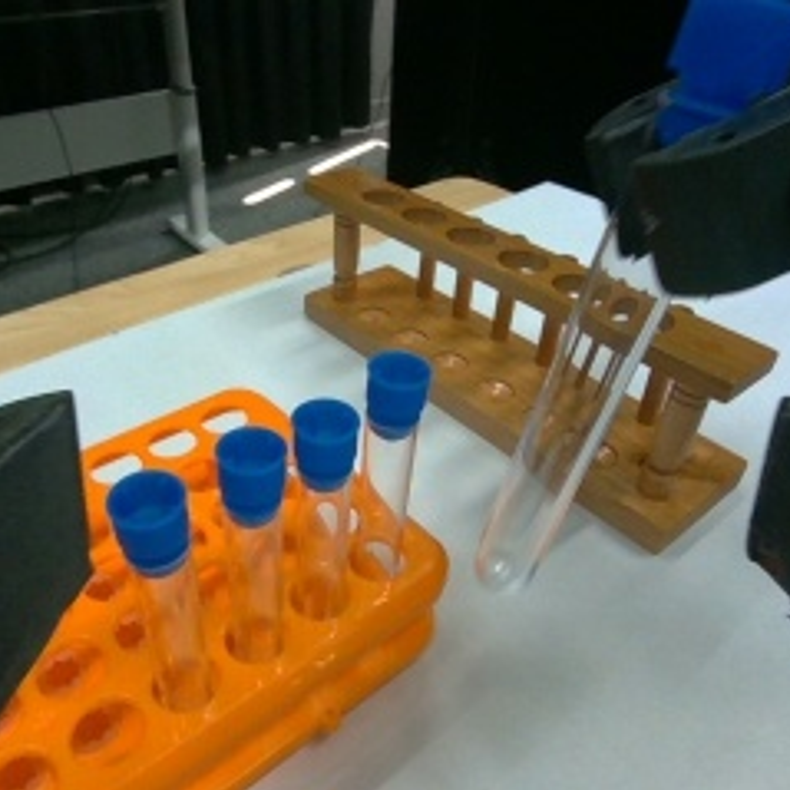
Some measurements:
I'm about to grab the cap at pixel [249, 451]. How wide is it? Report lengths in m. About 0.014 m
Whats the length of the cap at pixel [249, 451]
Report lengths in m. About 0.022 m
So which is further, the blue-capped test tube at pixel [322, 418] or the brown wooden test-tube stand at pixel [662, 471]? The brown wooden test-tube stand
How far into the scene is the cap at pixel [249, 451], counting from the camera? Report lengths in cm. About 16.1 cm
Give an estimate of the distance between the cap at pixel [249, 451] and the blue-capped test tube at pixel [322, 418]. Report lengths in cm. About 2.1 cm
